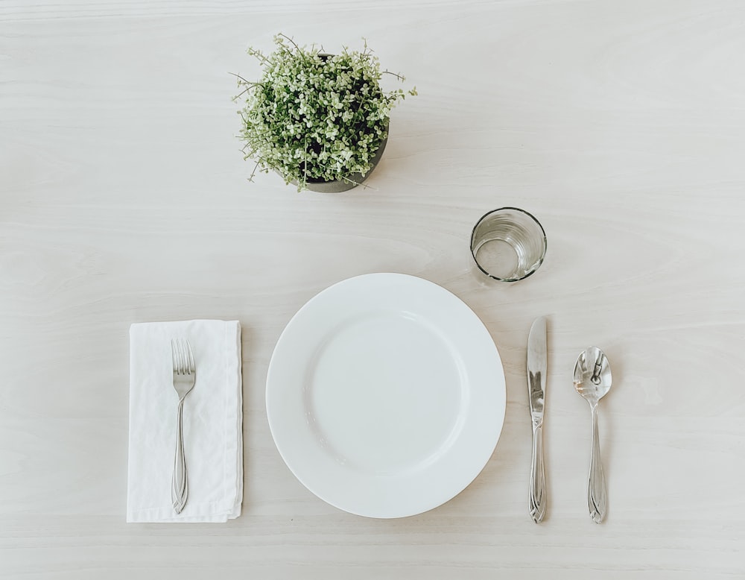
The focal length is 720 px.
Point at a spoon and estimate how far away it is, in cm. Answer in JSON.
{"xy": [592, 393], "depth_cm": 80.1}
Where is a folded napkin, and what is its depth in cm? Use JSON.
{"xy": [198, 423], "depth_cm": 80.8}
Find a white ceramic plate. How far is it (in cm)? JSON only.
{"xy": [385, 394], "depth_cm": 80.0}
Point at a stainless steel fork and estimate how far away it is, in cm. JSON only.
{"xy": [182, 391], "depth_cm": 80.9}
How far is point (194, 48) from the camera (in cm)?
85.0
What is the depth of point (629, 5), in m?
0.842
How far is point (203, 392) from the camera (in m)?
0.813
